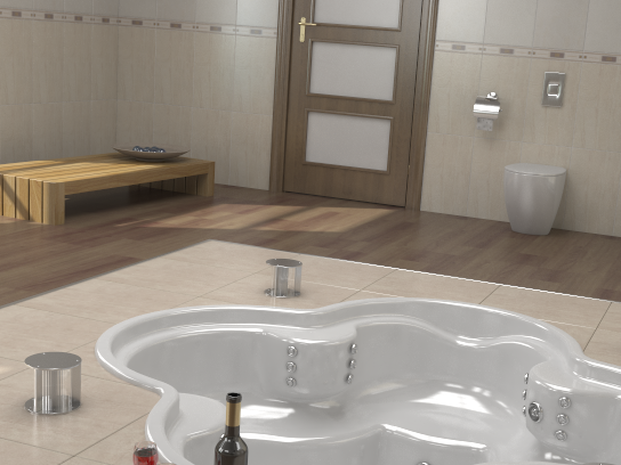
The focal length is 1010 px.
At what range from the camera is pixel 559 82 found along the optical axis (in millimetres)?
5985

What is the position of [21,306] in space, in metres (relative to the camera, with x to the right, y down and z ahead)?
(-1.06, 0.27, 3.78)

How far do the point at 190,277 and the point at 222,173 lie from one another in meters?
2.70

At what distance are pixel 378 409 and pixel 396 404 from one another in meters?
0.10

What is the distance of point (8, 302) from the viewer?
12.5ft

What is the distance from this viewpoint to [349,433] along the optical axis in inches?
148

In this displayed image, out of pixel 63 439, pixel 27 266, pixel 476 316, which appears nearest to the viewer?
pixel 63 439

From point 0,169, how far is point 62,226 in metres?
0.58

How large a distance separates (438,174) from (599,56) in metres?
1.21

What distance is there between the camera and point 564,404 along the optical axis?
3353mm

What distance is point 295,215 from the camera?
235 inches

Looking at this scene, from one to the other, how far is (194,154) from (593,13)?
2814 millimetres

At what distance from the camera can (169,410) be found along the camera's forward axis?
110 inches

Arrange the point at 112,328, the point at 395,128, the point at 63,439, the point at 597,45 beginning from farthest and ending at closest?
the point at 395,128 > the point at 597,45 > the point at 112,328 > the point at 63,439

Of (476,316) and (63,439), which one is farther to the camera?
(476,316)

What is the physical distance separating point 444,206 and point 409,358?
2.42 metres

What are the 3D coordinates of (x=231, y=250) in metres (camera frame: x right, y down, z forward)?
(-0.38, 0.09, 4.95)

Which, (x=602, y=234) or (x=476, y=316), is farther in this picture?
(x=602, y=234)

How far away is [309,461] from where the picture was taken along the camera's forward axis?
370 centimetres

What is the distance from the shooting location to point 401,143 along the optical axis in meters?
6.46

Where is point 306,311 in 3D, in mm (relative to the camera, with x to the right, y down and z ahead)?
(-14, 303, 3861)

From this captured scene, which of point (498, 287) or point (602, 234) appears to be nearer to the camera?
point (498, 287)

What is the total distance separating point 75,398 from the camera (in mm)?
2826
